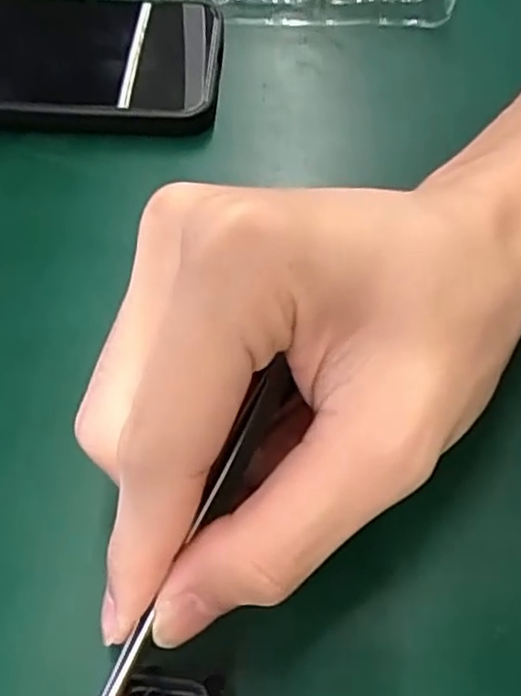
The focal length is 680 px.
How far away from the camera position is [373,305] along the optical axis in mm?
150

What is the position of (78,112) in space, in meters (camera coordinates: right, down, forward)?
(-0.072, -0.093, 0.271)

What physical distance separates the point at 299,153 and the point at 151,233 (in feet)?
0.440

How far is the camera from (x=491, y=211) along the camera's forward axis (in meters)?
0.177

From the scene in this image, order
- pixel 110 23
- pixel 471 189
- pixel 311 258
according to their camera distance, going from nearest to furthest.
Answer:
pixel 311 258, pixel 471 189, pixel 110 23

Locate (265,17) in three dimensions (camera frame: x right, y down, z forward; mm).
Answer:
(2, -154, 316)

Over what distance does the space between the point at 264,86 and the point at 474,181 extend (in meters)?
0.136

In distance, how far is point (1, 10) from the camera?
0.304m

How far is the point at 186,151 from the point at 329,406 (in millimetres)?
168

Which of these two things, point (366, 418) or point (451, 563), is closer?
point (366, 418)

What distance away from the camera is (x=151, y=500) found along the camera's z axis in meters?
0.145

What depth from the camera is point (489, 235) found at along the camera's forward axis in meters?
0.173

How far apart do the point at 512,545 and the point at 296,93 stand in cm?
19.9

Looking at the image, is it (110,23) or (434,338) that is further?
(110,23)

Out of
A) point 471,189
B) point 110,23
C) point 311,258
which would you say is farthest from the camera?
point 110,23

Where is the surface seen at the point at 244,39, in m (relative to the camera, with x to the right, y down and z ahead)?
(-0.007, -0.140, 0.309)

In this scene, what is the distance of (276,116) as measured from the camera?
28.0 cm

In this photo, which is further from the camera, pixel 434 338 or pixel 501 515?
pixel 501 515

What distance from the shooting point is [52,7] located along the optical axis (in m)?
0.308

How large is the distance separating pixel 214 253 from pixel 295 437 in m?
0.062

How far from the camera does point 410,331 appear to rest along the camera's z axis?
152 millimetres

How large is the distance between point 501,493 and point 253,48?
0.219 metres

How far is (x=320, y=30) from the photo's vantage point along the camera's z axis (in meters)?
0.311
